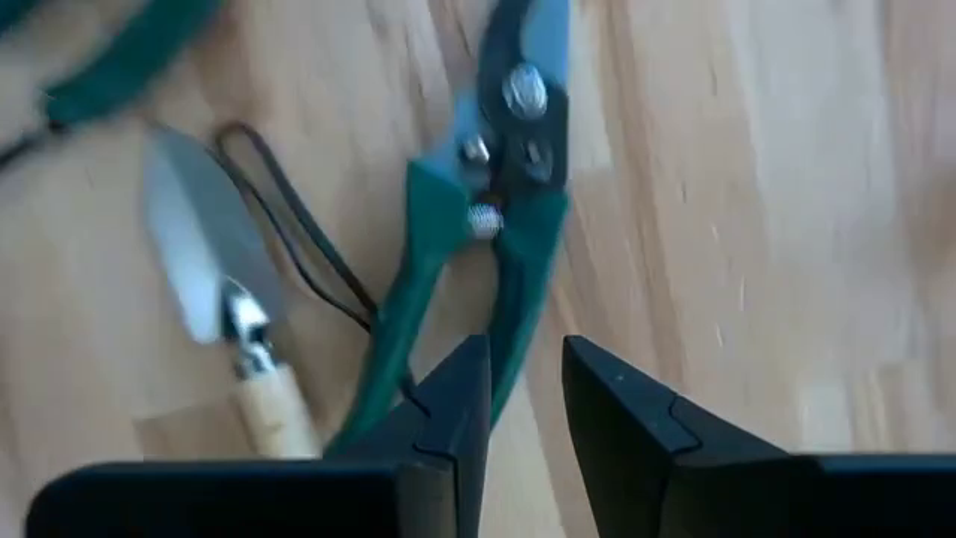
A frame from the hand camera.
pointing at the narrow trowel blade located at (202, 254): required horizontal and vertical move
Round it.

4 inches left and 0 inches up

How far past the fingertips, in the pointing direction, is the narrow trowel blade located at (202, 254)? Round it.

2 inches

